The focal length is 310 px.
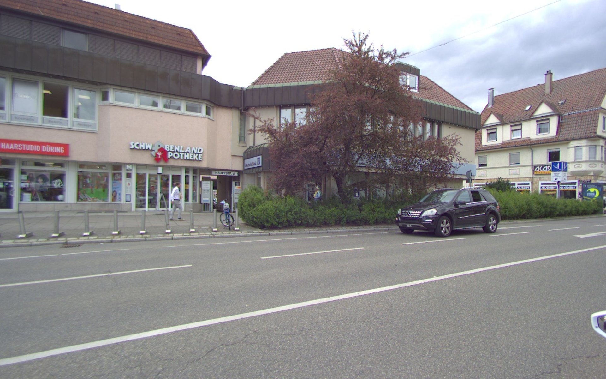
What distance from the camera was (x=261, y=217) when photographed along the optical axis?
40.2ft

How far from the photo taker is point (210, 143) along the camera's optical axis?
798 inches

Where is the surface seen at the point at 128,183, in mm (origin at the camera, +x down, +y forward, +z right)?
(-464, 18081, -10277)

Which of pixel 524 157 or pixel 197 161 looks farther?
pixel 524 157

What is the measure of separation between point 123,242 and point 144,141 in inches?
411

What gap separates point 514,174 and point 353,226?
3320cm

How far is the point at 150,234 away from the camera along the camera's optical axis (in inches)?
408

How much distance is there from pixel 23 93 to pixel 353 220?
1779cm

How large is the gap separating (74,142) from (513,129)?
4368cm

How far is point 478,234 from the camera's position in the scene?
10.9m

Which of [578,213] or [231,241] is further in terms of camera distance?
[578,213]

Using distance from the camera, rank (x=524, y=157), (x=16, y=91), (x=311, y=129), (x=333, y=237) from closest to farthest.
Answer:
(x=333, y=237), (x=311, y=129), (x=16, y=91), (x=524, y=157)

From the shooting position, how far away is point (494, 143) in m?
39.2

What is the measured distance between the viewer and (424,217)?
11715mm

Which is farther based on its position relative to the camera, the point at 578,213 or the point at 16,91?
the point at 578,213

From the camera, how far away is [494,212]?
12.7 meters

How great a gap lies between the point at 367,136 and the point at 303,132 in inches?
150

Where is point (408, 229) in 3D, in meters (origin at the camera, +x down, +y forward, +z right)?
(1.50, 12.86, 4.29)

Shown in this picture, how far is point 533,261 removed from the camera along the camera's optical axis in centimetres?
657

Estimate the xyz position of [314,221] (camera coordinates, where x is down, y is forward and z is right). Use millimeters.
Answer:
(1253, 13729, 394)

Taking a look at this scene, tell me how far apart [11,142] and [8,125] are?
86 cm

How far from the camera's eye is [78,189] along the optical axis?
59.0 ft

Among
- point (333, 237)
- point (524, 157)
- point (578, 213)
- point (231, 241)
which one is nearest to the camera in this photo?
point (231, 241)
